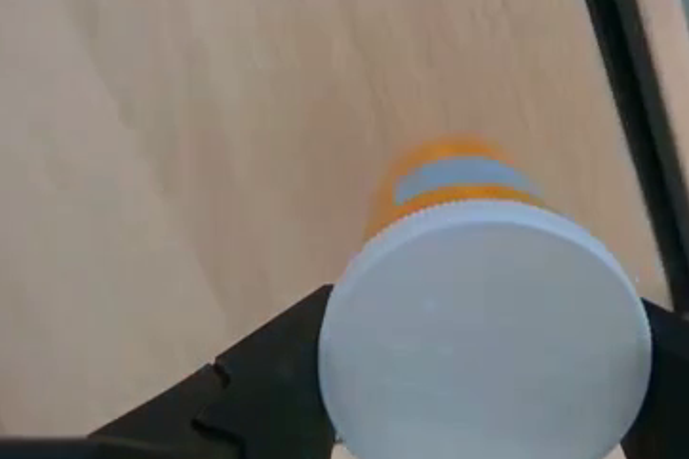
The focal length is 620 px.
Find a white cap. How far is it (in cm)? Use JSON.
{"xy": [484, 357], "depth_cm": 8.2}
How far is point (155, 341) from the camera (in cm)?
18.6
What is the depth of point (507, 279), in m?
0.08
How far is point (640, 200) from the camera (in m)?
0.18
